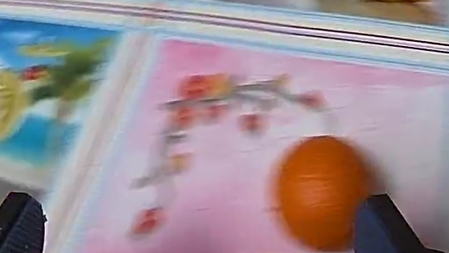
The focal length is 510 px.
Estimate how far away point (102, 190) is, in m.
0.188
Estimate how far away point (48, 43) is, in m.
0.241
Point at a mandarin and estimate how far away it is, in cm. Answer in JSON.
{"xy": [320, 192], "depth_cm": 14.0}
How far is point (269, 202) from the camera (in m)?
0.173
